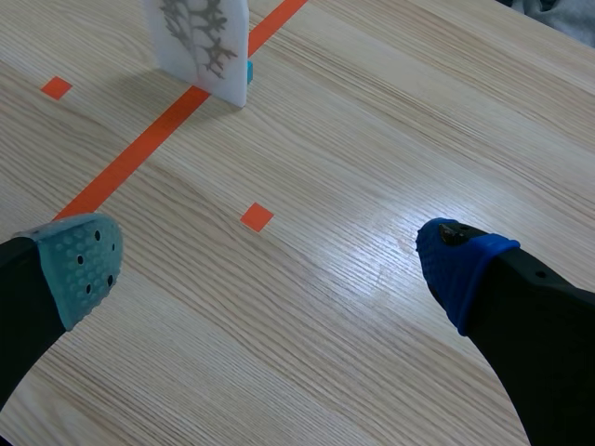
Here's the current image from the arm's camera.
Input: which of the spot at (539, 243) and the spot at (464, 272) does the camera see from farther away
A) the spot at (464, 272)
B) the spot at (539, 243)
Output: B) the spot at (539, 243)
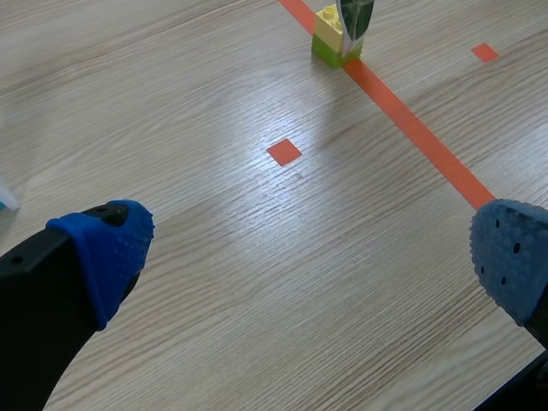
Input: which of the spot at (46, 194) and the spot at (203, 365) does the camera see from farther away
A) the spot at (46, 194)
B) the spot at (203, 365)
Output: A) the spot at (46, 194)
